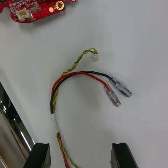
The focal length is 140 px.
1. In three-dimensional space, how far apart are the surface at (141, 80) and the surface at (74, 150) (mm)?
103
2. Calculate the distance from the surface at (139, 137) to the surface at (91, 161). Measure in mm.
60
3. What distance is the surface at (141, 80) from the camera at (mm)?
119
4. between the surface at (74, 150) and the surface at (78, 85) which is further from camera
surface at (74, 150)
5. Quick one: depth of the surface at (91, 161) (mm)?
157
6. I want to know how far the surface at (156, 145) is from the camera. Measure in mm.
142
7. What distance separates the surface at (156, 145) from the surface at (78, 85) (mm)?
101
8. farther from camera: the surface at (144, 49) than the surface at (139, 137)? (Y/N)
N
